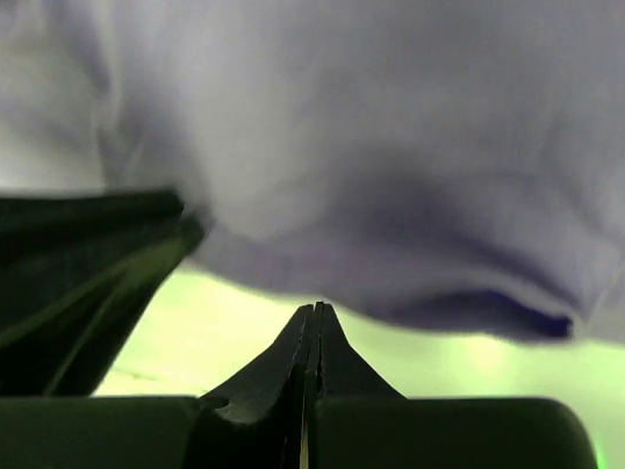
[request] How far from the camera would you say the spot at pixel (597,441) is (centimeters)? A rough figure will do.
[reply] around 20 centimeters
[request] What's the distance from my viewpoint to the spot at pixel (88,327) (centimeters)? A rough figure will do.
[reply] around 15 centimeters
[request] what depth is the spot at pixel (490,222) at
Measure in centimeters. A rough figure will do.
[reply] around 14 centimeters
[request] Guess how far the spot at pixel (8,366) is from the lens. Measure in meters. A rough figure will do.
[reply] around 0.13 meters
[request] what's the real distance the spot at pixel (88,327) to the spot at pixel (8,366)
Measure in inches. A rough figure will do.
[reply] around 1 inch
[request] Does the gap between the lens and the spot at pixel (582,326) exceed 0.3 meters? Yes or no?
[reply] no
